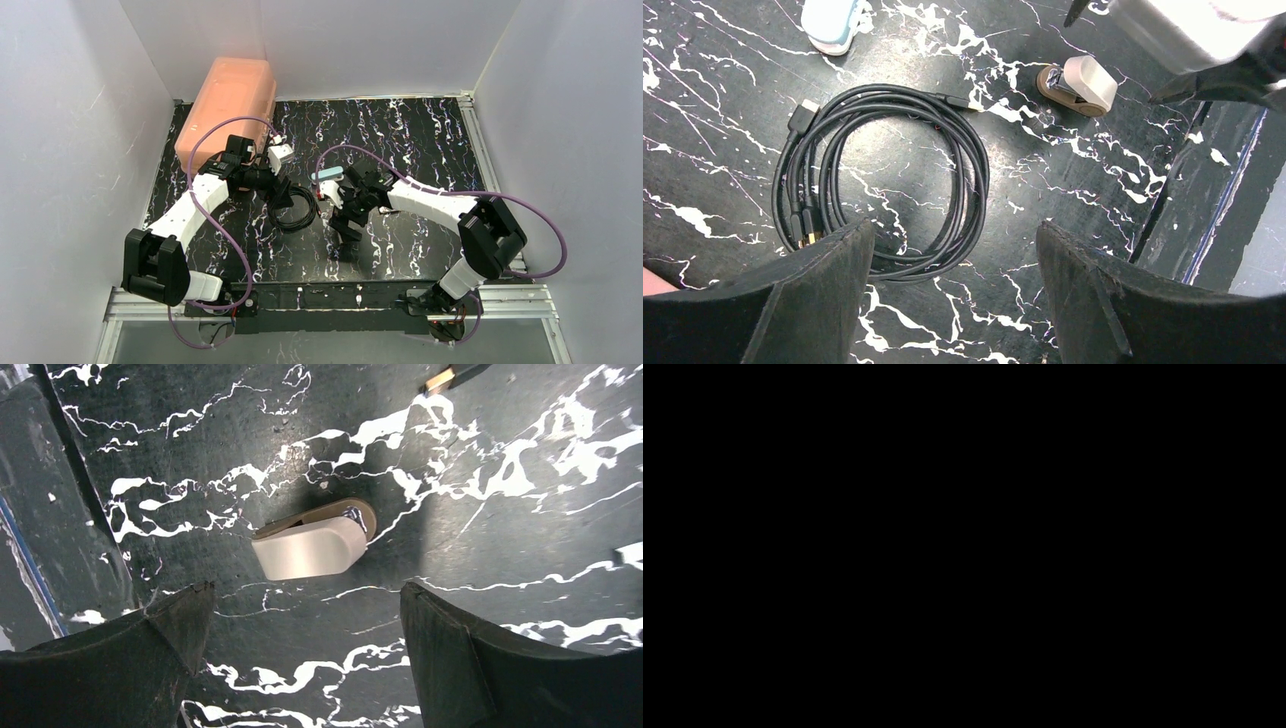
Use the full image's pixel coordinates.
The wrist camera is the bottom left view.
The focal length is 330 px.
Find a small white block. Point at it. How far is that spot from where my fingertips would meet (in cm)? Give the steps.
Where the fingertips would meet: pixel (304, 588), depth ≈ 14.9 cm
Small white block: pixel (311, 546), depth ≈ 14.6 cm
Ahead = object depth - fingertip depth = 14.6 - 14.9 = -0.3 cm
Right of the fingertips ≈ 0.3 cm
Down from the fingertips ≈ -1.9 cm
Total distance = sqrt(ahead^2 + right^2 + down^2) = sqrt((-0.3)^2 + 0.3^2 + (-1.9)^2) = 1.9 cm
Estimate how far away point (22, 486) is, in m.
0.216
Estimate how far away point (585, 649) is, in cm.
18.9
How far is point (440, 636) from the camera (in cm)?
10.0
